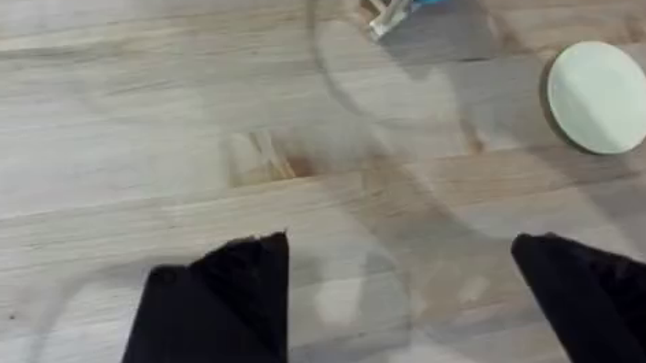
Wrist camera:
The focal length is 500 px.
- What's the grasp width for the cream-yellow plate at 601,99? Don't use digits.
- Four inches.
